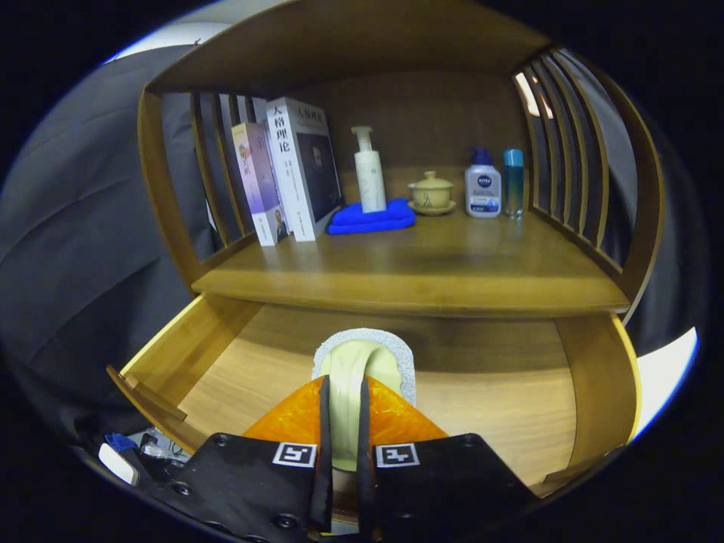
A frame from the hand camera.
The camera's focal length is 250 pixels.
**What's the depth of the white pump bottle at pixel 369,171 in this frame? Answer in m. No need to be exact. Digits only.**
0.38

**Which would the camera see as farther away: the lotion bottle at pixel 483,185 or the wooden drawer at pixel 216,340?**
lotion bottle

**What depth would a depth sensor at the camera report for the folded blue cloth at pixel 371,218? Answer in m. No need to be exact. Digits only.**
0.37

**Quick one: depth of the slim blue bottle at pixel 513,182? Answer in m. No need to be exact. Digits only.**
0.33

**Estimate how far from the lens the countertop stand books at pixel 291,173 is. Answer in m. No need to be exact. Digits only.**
0.32

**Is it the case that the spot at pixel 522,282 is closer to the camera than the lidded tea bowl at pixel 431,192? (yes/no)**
Yes.

